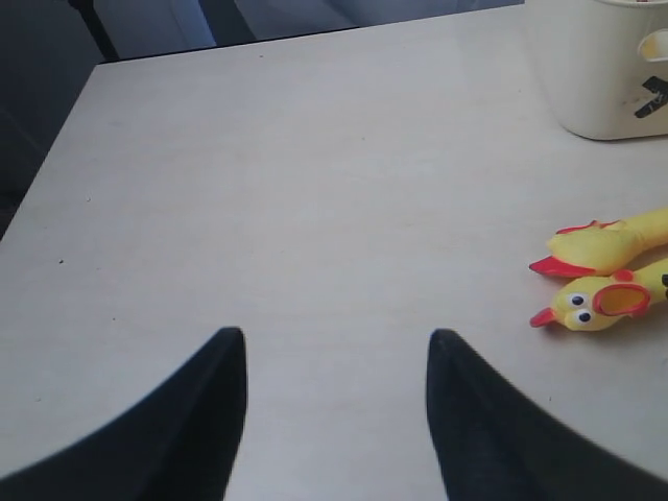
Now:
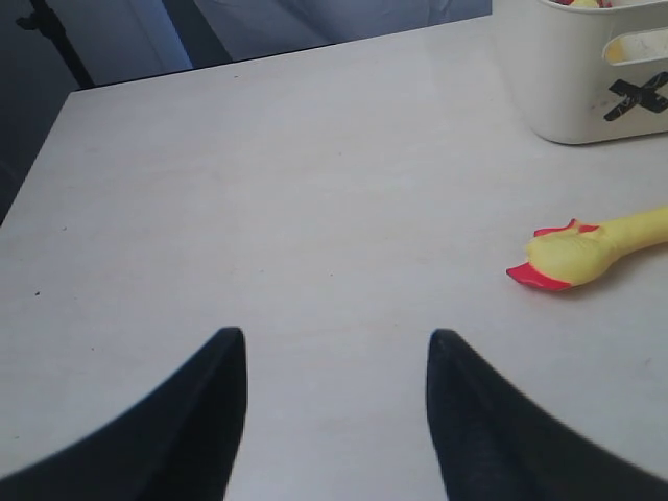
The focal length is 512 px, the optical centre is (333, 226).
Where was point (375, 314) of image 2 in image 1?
[391, 301]
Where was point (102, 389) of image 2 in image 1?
[120, 360]
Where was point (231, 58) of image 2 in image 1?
[255, 37]
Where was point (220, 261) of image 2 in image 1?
[239, 240]
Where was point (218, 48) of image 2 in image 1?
[242, 26]
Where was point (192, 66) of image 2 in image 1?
[216, 43]
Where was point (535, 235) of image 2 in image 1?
[558, 233]
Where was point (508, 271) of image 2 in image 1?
[531, 266]
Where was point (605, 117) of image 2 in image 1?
[636, 114]
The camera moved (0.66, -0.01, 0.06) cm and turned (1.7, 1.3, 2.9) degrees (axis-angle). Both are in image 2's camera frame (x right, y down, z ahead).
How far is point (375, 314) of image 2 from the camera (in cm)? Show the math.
In image 1: (391, 301)
Lens distortion: small
Without the rotation = (391, 301) rotated by (-1.7, -1.3, -2.9) degrees = (384, 314)
Disparity in x = 384 - 375 = 9 px, too small to triangulate
Depth ~ 41.4 cm
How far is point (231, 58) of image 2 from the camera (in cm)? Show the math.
In image 1: (255, 37)
Lens distortion: small
Without the rotation = (255, 37) rotated by (-1.7, -1.3, -2.9) degrees = (235, 58)
Disparity in x = 235 - 231 = 4 px, too small to triangulate
Depth ~ 103.8 cm
